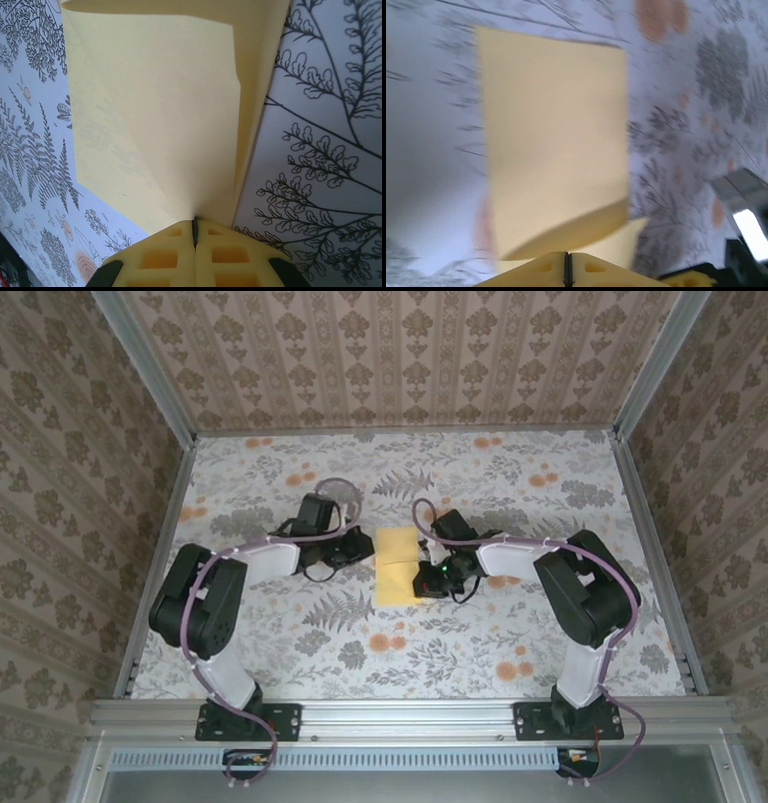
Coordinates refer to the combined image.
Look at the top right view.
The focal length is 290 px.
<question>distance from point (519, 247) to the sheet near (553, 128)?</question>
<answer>I get 6.0 centimeters.</answer>
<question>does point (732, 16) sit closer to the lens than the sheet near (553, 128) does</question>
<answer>No.</answer>
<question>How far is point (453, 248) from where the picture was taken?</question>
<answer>About 11.2 centimeters.</answer>
